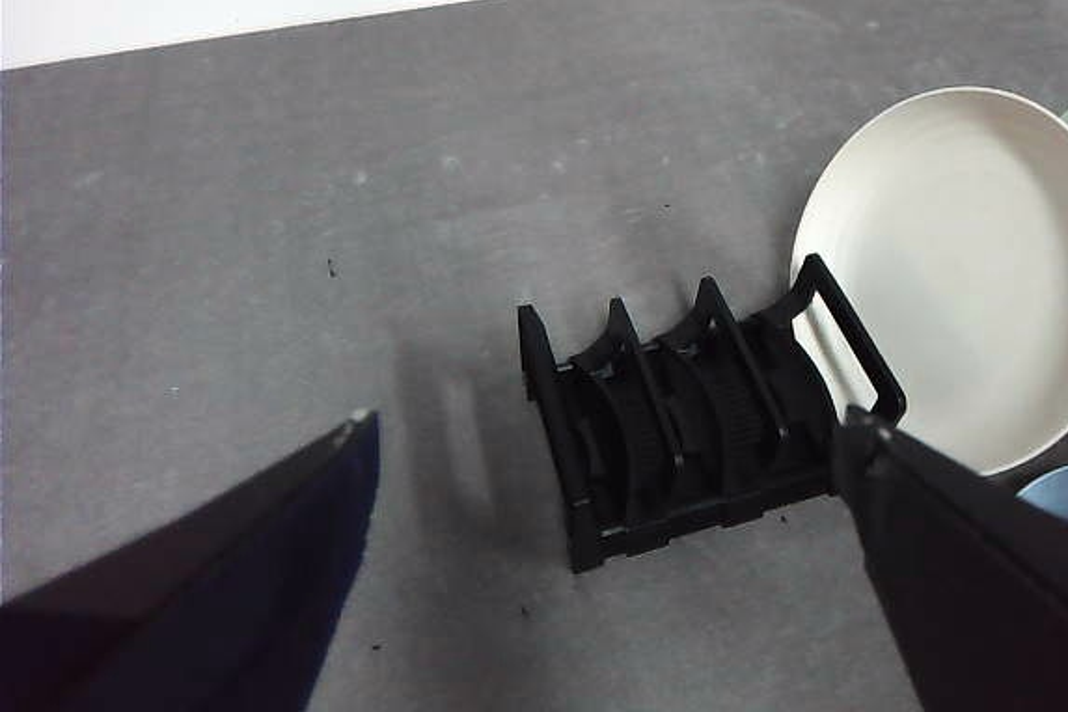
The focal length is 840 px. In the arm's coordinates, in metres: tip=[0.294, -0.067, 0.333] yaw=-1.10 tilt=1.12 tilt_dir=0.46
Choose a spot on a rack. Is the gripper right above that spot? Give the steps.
Rack: pixel (690, 416)
Going straight down, the gripper lands: below the image
Gap right in the image ≈ 0.052 m
Gap up in the image ≈ 0.200 m
Image right, in the arm's axes = (cos(yaw), sin(yaw)) = (cos(-1.10), sin(-1.10)) = (0.454, -0.891)
Image up, in the arm's axes = (-sin(yaw), cos(yaw)) = (0.891, 0.454)
Move = gap right · image right + gap up · image up = 0.052 · (0.454, -0.891) + 0.200 · (0.891, 0.454) = (0.202, 0.044) m
Target = tip + move = (0.294, -0.067) + (0.202, 0.044) = (0.496, -0.023) m
Length of the move = √(0.202² + 0.044²) = 0.207 m
Lined up (within 0.02 m)? 0.207 ≥ 0.02, so no
